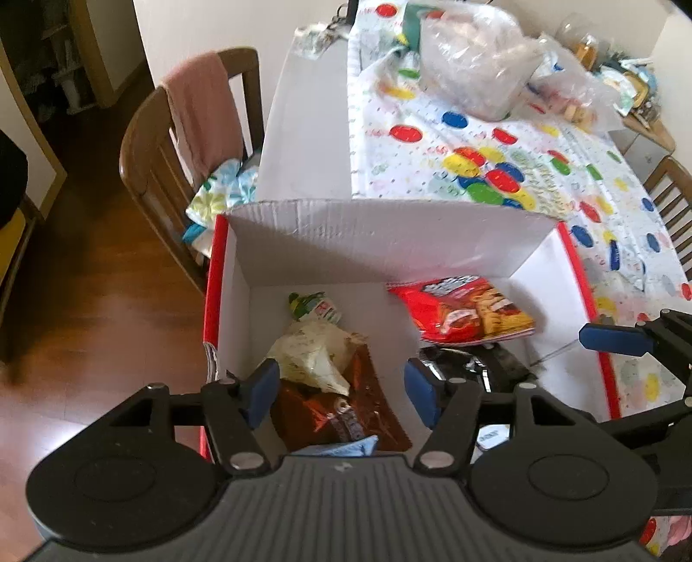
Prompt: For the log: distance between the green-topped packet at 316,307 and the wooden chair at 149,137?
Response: Best guess: 0.414m.

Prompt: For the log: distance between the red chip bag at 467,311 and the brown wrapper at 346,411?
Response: Best guess: 0.111m.

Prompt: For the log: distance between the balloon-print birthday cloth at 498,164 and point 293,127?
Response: Best guess: 0.302m.

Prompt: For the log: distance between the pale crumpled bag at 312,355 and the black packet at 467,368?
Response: Best guess: 0.123m.

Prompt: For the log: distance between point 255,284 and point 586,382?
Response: Best guess: 0.301m.

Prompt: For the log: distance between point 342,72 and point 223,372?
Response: Best guess: 0.560m.

